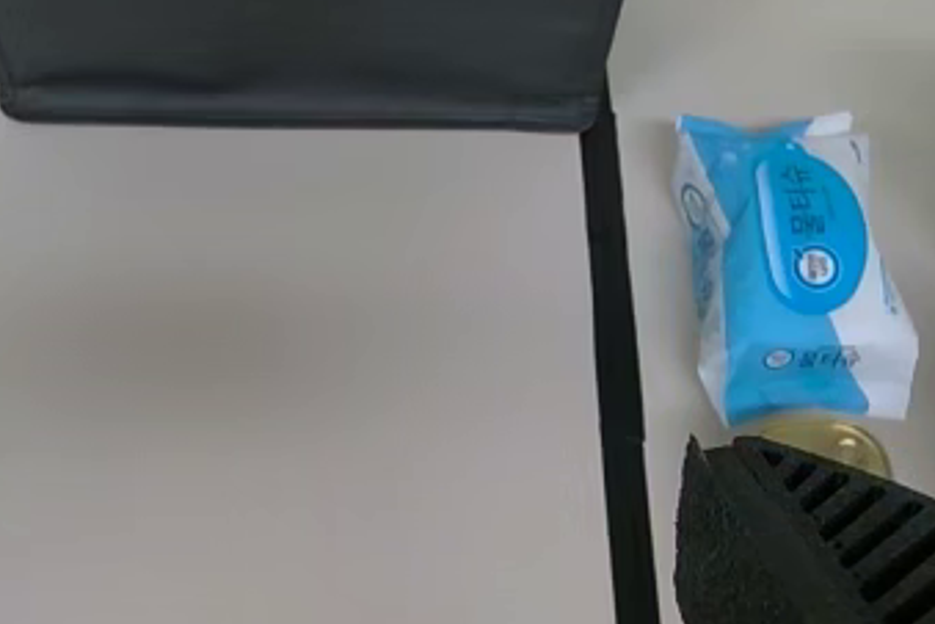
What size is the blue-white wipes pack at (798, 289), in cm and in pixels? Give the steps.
True size: about 12.8 cm
Edges: (776, 129), (816, 410)
Apparent size = sqrt((816 - 776)^2 + (410 - 129)^2) = 284 px
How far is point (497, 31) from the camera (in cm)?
49.5
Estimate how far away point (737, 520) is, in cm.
9.8
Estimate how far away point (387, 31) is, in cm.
49.4
